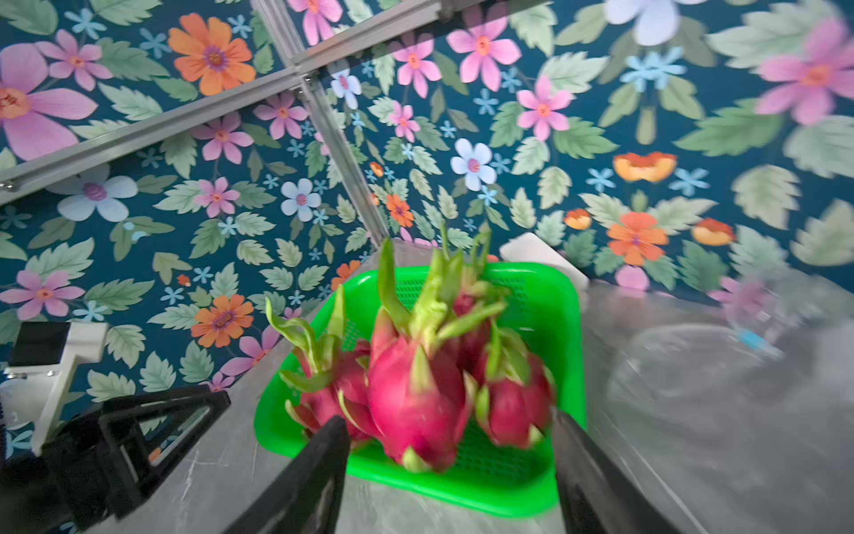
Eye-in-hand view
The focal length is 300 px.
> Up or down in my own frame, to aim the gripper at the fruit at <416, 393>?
Down
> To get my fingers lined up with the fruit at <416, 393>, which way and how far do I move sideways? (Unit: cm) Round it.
2 cm to the left
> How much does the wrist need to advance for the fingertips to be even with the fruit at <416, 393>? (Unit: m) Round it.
Roughly 0.10 m
